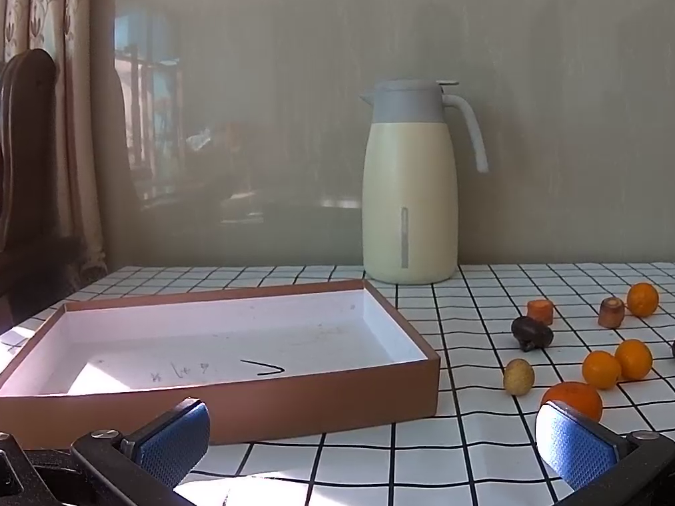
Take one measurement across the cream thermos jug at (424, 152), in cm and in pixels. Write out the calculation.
True span ≈ 26.9 cm
Edges: (424, 80), (425, 283)
Span in the image = √((425 − 424)² + (283 − 80)²) = 203 px
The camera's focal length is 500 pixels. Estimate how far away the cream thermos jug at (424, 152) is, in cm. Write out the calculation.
Distance from the camera = focal length × true span / span in the image = 500 × 26.9 / 203 = 66.3 cm
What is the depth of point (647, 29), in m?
0.670
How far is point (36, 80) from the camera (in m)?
0.638
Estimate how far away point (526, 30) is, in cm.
69.1
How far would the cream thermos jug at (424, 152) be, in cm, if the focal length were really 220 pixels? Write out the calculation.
Distance from the camera = focal length × true span / span in the image = 220 × 26.9 / 203 = 29.2 cm
